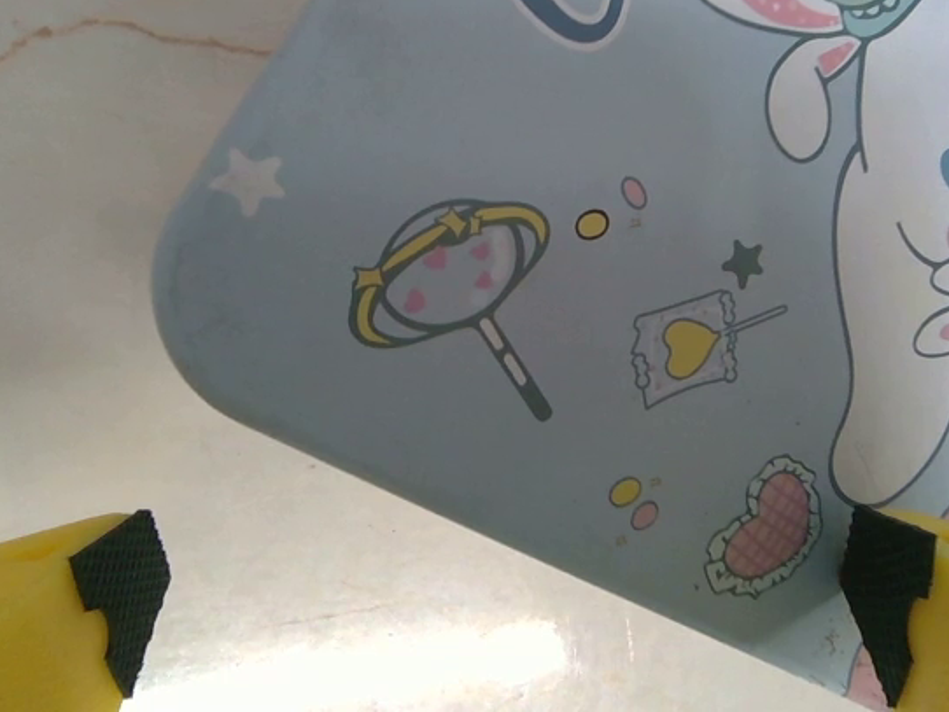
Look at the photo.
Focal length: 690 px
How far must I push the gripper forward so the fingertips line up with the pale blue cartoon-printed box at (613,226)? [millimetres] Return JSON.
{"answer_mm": 19}

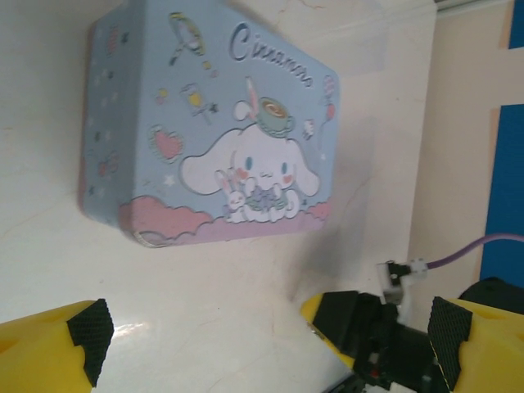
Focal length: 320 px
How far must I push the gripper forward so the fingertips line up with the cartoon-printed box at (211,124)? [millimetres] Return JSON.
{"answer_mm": 101}

